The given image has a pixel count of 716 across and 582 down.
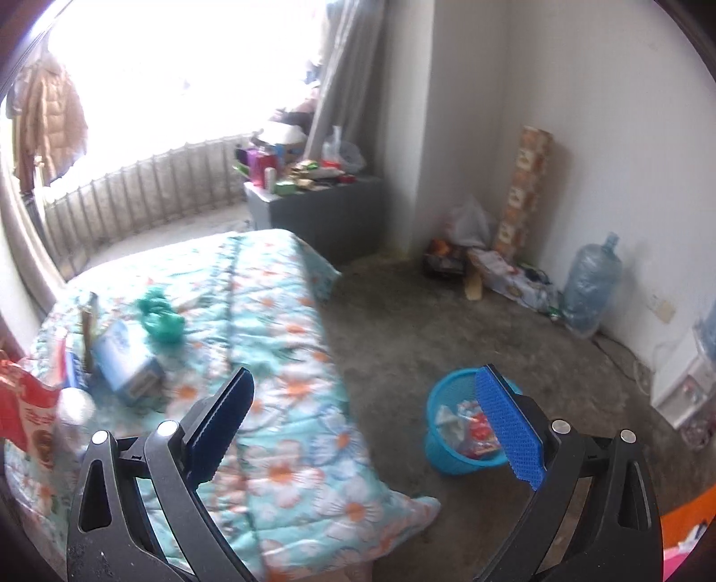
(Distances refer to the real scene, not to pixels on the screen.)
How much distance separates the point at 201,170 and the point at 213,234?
2.224 feet

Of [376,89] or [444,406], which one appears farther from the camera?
[376,89]

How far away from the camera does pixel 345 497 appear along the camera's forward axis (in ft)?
0.622

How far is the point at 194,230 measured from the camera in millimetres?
1655

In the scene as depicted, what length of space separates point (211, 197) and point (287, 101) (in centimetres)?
104.2

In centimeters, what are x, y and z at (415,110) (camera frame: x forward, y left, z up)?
(101.1, -21.6, 81.4)

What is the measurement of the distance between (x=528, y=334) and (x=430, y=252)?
600 mm

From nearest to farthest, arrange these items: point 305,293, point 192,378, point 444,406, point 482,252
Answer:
1. point 192,378
2. point 305,293
3. point 444,406
4. point 482,252

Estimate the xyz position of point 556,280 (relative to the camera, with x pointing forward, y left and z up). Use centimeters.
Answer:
(124.6, -104.4, 7.4)

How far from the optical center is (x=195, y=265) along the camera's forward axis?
42.3 cm

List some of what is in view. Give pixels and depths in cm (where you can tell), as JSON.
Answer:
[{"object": "floral bedspread", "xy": [278, 313], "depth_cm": 36.3}, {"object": "grey cabinet", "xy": [322, 206], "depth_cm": 108.2}, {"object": "red packet", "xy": [24, 411]}, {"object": "bottle", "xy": [74, 408]}, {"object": "crumpled green bag", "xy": [161, 315], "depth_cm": 25.9}, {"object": "blue mesh basket", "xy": [447, 452]}]

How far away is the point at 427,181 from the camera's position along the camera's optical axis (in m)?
1.197

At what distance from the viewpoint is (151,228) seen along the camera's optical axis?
1699 mm

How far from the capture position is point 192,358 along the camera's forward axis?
274 mm

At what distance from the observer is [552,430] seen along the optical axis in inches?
2.42

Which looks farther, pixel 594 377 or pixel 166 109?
pixel 166 109

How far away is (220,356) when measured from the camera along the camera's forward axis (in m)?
0.287

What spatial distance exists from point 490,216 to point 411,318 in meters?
0.771
